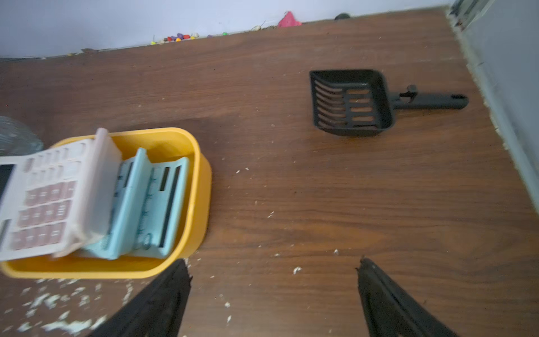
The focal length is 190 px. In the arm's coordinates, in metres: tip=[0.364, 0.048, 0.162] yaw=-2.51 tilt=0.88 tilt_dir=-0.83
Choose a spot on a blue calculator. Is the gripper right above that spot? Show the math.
Blue calculator: pixel (150, 185)
Going straight down, the gripper lands at: (286, 261)
Error right in the image ≈ -0.188 m
Error up in the image ≈ 0.088 m
Image right, in the arm's axes = (cos(yaw), sin(yaw)) = (cos(-2.51), sin(-2.51)) = (-0.807, -0.590)
Image up, in the arm's axes = (-sin(yaw), cos(yaw)) = (0.590, -0.807)
Move = error right × image right + error up × image up = -0.188 × (-0.807, -0.590) + 0.088 × (0.590, -0.807) = (0.204, 0.040) m
Target = tip + move = (0.364, 0.048) + (0.204, 0.040) = (0.568, 0.088) m
Distance to move = √(0.204² + 0.040²) = 0.208 m
Lined up (within 0.02 m)? 0.208 ≥ 0.02, so no
